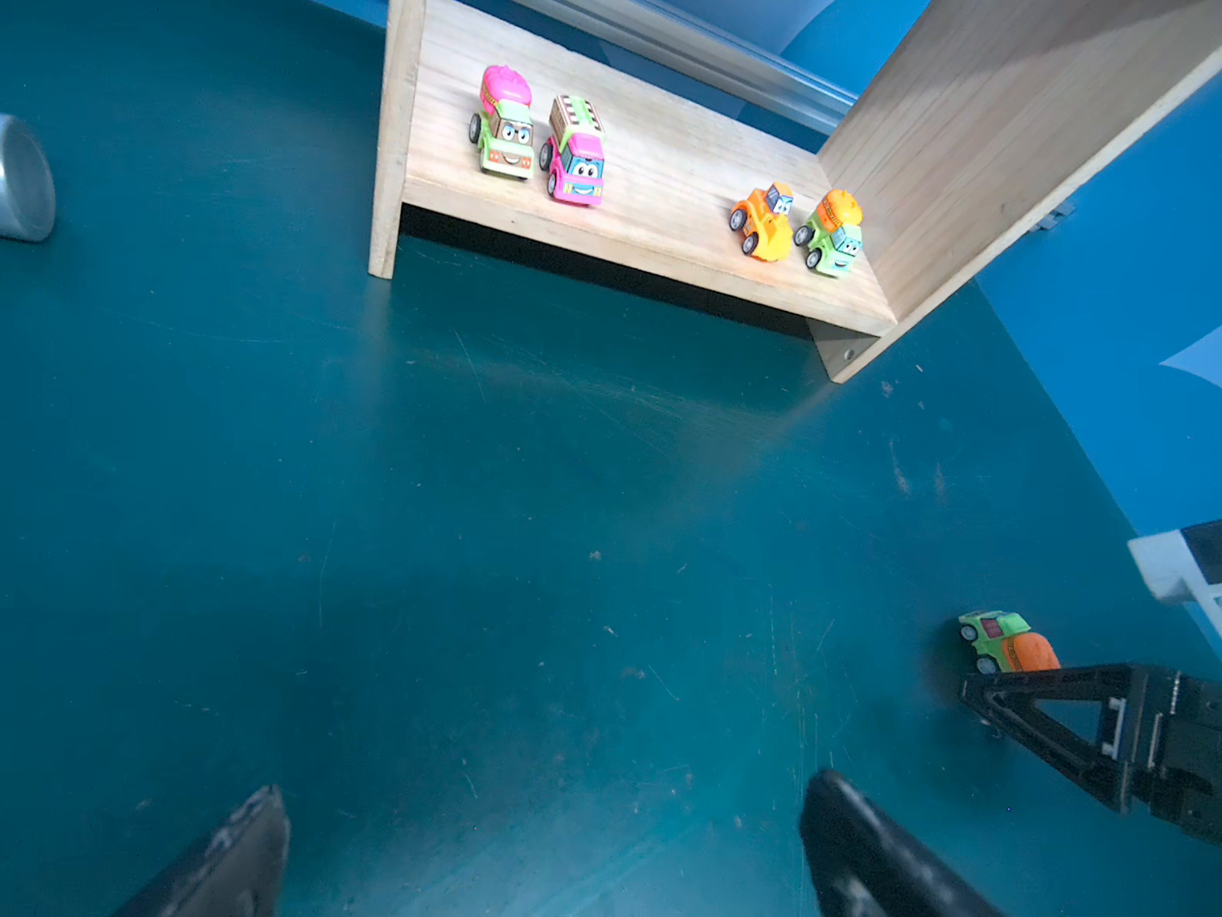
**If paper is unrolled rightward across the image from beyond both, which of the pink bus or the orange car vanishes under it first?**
The pink bus

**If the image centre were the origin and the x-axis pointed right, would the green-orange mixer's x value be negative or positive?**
Positive

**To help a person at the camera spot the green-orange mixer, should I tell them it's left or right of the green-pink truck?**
Right

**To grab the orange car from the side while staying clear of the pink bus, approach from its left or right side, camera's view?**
Right

